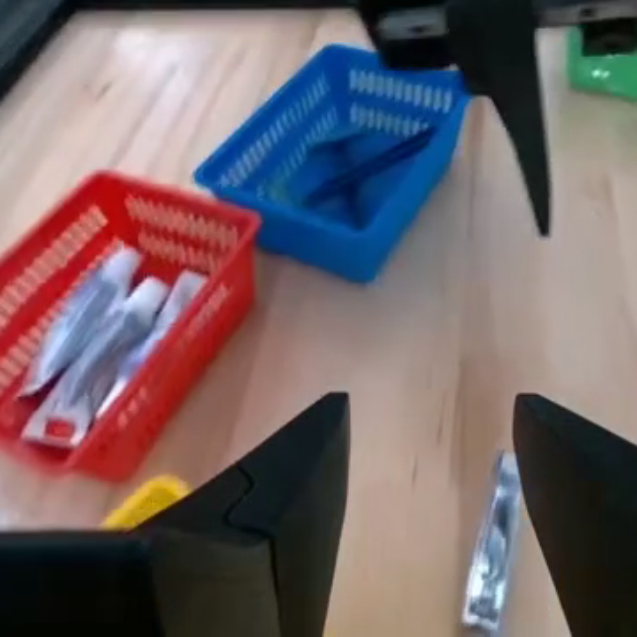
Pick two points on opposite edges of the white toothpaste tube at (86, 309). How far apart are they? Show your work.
Actual size ≈ 9.7 cm
Endpoints: (21, 392), (135, 250)
Apparent size = √((135 - 21)² + (392 - 250)²) = 182 px
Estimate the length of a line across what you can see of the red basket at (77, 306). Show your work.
Actual size ≈ 11.4 cm
Endpoints: (4, 254), (190, 388)
Apparent size = √((190 - 4)² + (388 - 254)²) = 229 px
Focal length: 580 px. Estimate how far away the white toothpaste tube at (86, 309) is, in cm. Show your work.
Distance = focal length × actual size / apparent size = 580 × 9.7 / 182 = 30.9 cm
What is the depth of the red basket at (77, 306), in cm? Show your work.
Distance = focal length × actual size / apparent size = 580 × 11.4 / 229 = 28.9 cm
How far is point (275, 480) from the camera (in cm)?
7.1
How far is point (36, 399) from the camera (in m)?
0.292
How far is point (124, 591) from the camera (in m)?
0.035
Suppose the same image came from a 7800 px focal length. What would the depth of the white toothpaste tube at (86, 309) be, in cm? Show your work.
Distance = focal length × actual size / apparent size = 7800 × 9.7 / 182 = 415.7 cm
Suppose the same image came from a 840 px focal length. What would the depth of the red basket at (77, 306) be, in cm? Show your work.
Distance = focal length × actual size / apparent size = 840 × 11.4 / 229 = 41.8 cm
